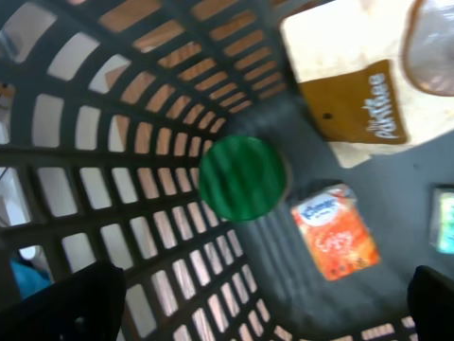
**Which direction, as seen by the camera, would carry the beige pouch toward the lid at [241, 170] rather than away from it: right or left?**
left

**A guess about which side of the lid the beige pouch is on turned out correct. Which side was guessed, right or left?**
right

